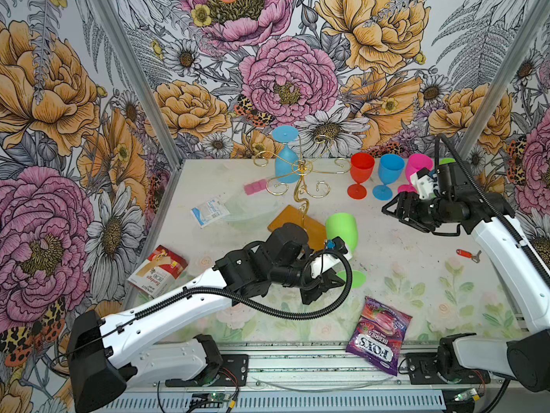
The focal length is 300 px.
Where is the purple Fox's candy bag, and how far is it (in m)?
(377, 337), 0.786 m
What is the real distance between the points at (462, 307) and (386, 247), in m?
0.271
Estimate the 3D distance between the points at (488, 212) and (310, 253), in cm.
34.9
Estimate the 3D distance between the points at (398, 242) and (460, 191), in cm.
44.5
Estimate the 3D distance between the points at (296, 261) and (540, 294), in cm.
39.8
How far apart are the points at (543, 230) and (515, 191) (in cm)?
15.4
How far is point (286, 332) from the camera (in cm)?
82.2
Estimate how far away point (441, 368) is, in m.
0.728
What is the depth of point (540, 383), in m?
0.415
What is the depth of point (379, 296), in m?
0.886
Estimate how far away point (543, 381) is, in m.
0.412
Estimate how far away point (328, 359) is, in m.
0.782
